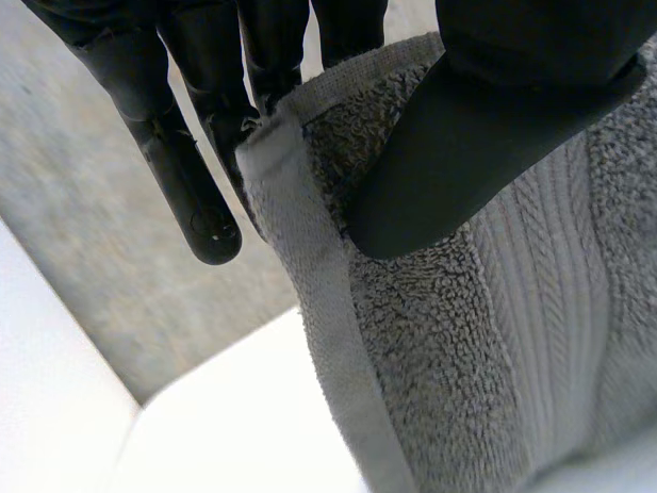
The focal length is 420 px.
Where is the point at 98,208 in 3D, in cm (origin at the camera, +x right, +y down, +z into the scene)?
(-33.7, -5.6, 61.4)

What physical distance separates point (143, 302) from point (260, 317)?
18.1 cm

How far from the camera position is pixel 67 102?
1.940 ft

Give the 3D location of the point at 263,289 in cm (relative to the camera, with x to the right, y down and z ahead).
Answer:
(-10.6, 7.0, 68.5)

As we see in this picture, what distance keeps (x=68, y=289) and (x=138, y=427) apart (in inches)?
8.91

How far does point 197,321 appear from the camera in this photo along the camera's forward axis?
664 mm

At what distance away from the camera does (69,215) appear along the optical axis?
606 millimetres

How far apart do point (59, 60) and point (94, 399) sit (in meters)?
0.469

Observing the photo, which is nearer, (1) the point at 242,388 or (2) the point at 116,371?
(1) the point at 242,388

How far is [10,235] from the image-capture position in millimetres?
573

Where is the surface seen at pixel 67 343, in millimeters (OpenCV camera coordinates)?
(-352, 131, 564)

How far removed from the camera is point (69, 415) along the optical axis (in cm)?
49.4

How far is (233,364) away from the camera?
0.605 metres

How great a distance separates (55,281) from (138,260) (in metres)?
0.117

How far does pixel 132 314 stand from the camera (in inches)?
25.18

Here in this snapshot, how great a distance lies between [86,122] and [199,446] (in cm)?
46.9

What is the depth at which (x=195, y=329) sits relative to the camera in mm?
665

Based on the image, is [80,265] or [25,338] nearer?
[25,338]

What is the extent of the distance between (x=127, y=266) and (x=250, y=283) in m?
0.186

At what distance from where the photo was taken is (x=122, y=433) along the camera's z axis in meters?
0.566
